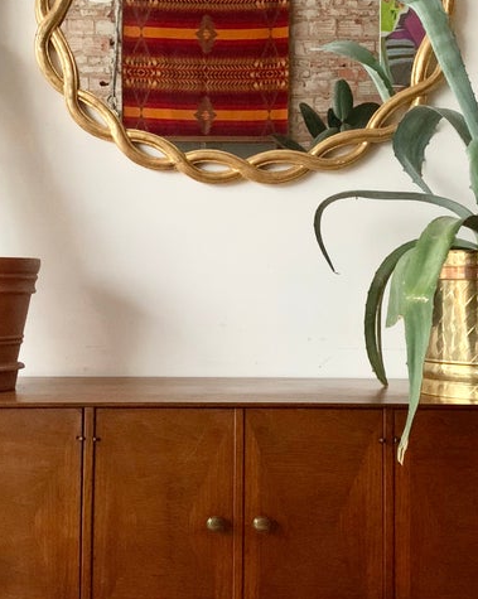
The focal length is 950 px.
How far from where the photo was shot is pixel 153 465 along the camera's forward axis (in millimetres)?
1775

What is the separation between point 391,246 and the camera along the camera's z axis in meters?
2.25

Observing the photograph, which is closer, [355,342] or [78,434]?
[78,434]

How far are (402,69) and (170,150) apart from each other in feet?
1.90

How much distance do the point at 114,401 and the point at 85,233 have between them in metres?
0.62

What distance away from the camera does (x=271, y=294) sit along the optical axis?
7.41ft

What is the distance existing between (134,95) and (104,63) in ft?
0.34

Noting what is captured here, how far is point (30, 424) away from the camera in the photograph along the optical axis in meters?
1.77

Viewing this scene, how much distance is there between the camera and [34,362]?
2.25 meters

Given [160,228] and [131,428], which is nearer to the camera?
[131,428]

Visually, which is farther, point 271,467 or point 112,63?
point 112,63

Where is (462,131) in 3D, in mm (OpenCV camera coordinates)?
(461, -348, 1956)

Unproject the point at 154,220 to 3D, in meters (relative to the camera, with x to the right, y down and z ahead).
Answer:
(-0.20, -0.19, 2.25)

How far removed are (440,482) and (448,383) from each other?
0.20 metres

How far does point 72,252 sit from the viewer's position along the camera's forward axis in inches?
88.9

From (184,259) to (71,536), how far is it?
0.74 m

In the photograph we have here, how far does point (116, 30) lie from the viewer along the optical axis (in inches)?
87.2

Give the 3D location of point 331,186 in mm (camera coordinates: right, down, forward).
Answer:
(219, -271, 2255)

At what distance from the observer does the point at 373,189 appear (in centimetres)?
227

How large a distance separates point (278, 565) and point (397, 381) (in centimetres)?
59

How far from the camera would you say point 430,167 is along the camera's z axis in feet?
7.37
